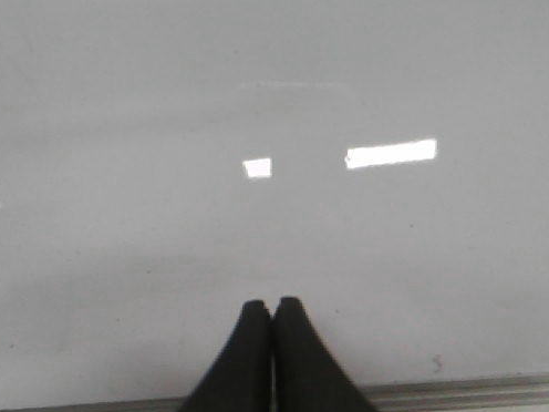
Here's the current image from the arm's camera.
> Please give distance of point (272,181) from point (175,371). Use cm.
6.6 centimeters
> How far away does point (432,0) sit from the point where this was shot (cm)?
14.6 centimeters
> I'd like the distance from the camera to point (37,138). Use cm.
15.9 centimeters
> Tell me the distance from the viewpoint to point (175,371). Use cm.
16.8 centimeters
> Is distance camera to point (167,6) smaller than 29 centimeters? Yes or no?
yes
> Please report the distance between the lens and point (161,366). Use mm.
168 millimeters
